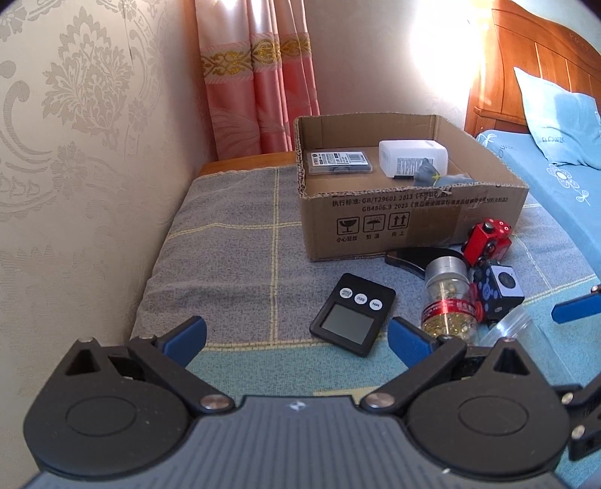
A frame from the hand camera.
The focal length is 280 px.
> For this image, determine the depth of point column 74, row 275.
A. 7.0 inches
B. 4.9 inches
A
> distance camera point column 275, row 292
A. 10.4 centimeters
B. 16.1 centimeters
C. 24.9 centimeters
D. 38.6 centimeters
C
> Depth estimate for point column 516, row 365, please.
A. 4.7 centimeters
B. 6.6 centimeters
B
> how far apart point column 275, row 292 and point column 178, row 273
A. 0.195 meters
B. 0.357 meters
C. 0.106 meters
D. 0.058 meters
C
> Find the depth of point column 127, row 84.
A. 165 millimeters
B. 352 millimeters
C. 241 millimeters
C
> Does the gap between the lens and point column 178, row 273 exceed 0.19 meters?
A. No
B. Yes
B
